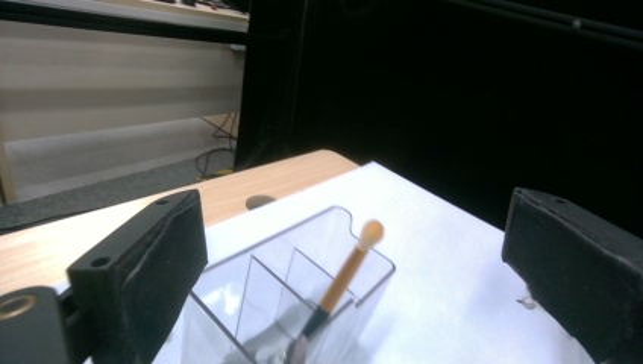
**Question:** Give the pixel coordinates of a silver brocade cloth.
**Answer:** I can't find the silver brocade cloth in this picture.

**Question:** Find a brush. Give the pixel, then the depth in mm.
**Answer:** (345,276), 152 mm

